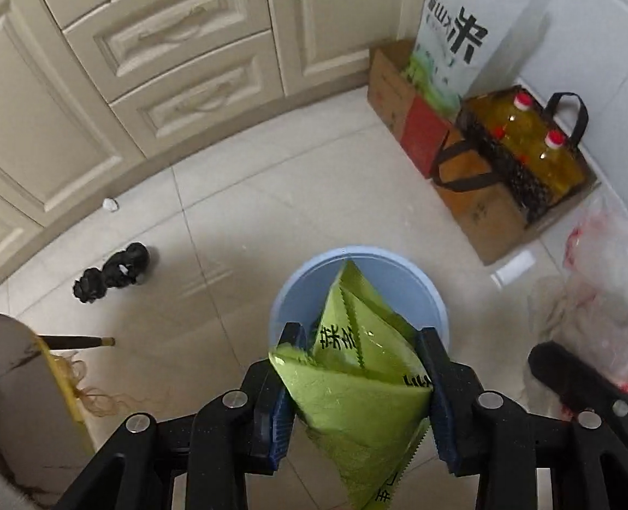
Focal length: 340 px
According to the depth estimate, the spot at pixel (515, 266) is 812 mm from the camera.
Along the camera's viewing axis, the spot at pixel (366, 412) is 87 mm out.
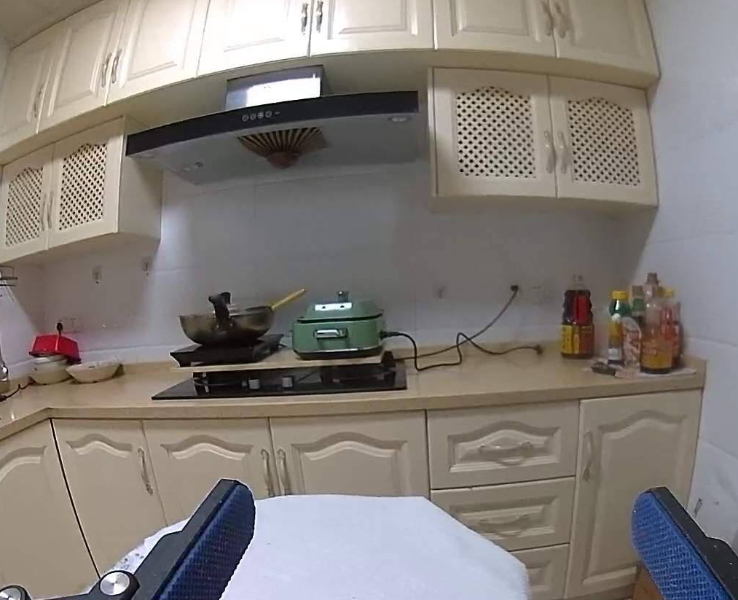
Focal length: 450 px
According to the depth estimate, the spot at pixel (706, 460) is 984 mm from the camera.
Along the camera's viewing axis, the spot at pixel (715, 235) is 972 mm out.
